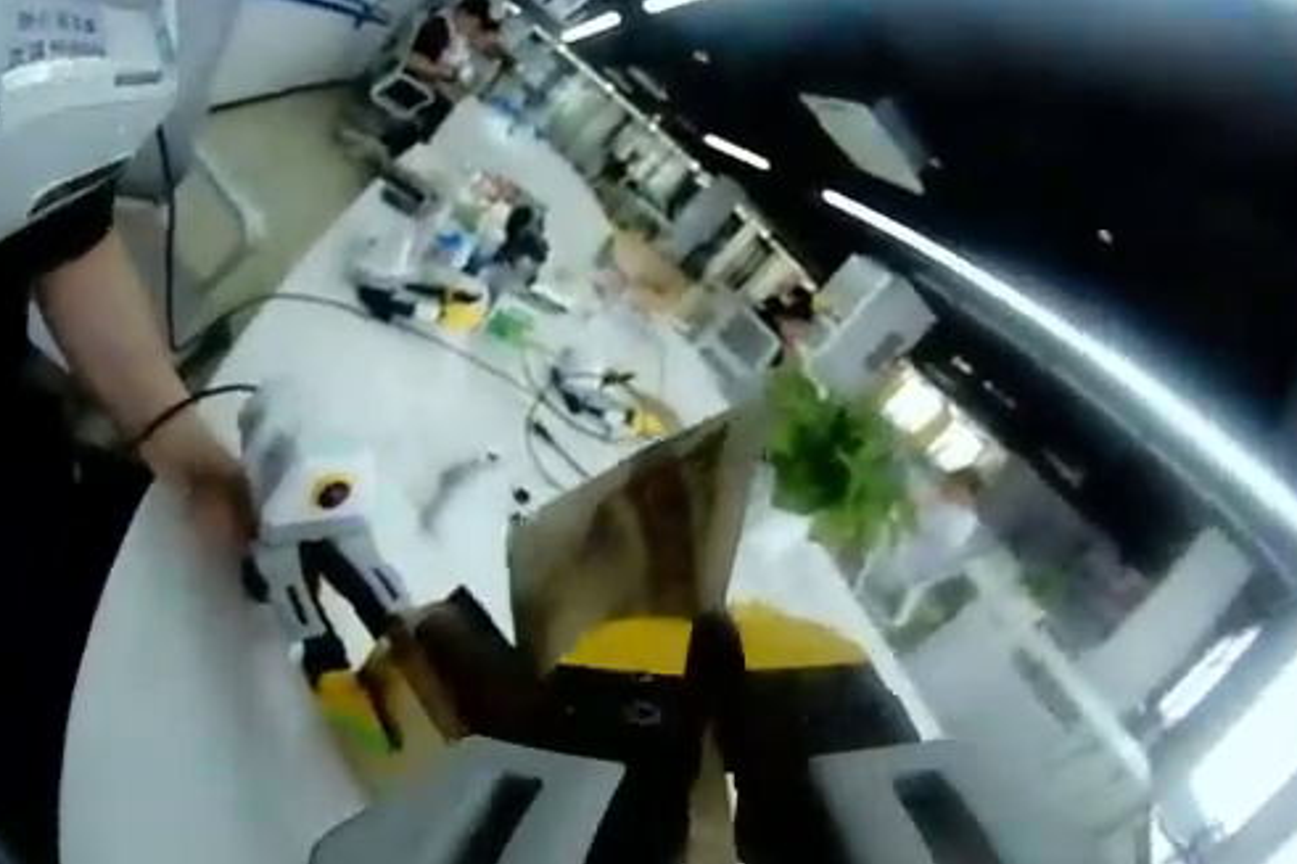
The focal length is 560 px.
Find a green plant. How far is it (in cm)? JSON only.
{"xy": [833, 450], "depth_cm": 89.2}
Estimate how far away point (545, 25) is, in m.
4.757
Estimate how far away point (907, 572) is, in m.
2.583
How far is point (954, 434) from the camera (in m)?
5.064
